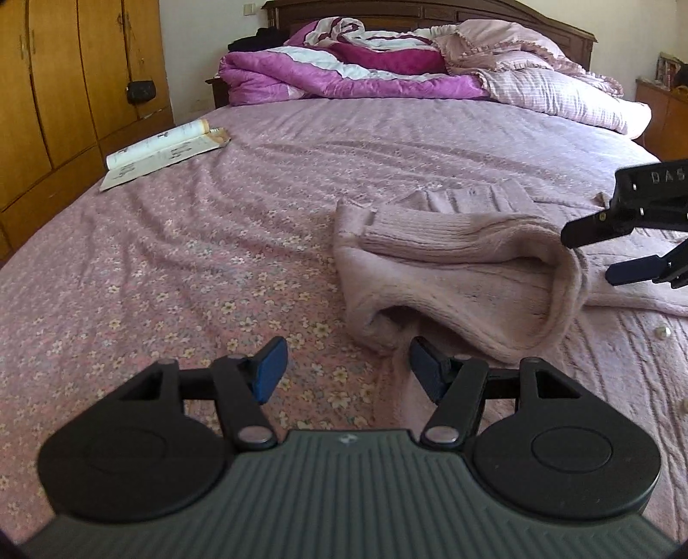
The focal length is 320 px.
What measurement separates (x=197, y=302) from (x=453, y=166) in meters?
0.360

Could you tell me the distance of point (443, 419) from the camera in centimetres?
6.5

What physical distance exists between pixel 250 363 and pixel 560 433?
3.83 inches

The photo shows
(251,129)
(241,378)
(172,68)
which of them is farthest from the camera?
(172,68)

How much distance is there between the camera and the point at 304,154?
0.480 metres

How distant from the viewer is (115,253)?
0.273 meters

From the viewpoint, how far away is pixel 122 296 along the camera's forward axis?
0.224 metres

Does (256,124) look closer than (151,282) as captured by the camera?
No

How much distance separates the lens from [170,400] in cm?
6.7

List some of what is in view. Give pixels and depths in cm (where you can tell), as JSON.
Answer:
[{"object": "pink flowered bedspread", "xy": [181, 275], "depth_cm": 24.2}, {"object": "open book", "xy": [164, 151], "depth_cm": 57.6}, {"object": "magenta quilt", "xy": [344, 78], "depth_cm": 101.7}, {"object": "wooden wardrobe", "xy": [65, 86]}]

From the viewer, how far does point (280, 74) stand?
0.955 meters

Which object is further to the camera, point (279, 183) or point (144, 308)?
point (279, 183)

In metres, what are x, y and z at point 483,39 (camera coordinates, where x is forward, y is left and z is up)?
(1.044, -0.589, 0.985)

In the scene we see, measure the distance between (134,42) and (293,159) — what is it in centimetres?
214.7

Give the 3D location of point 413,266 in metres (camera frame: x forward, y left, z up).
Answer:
(0.220, -0.045, 0.000)

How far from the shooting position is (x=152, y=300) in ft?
0.722

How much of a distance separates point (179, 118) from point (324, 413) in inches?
104.65

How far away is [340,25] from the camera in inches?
55.00
